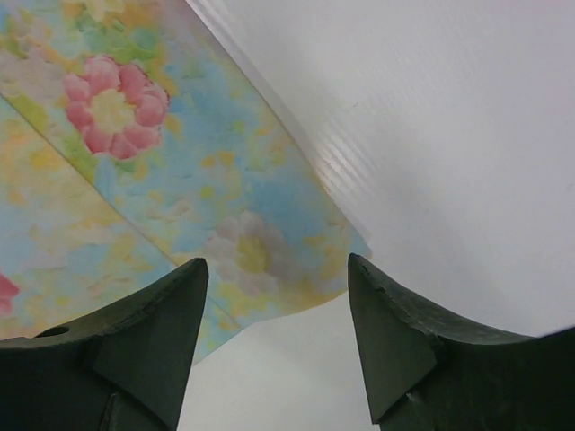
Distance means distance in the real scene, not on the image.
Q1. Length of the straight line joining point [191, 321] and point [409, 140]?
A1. 0.139 m

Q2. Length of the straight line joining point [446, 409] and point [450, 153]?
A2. 0.158 m

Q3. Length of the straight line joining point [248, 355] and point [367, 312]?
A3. 0.136 m

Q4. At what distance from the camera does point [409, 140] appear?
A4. 0.184 m

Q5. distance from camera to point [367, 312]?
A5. 0.110 m

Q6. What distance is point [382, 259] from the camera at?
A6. 0.207 m

